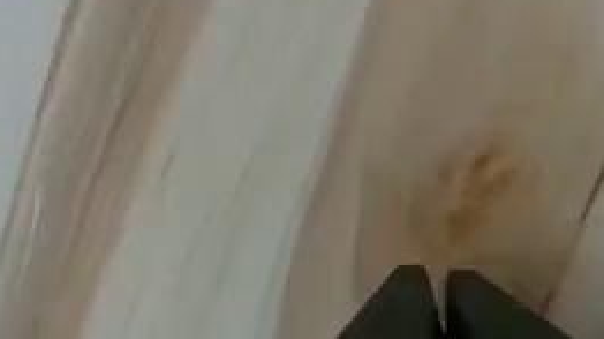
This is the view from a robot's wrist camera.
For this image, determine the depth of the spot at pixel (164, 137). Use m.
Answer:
Roughly 0.119 metres.
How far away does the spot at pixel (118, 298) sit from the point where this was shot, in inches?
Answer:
Roughly 4.9 inches from the viewpoint.
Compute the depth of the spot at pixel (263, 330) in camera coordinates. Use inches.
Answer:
The depth is 4.8 inches.
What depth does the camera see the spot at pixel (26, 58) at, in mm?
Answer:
Somewhere near 121 millimetres.
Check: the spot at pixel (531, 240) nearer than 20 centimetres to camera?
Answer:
Yes
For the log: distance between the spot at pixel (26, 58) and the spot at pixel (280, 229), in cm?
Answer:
About 4.8 centimetres apart.
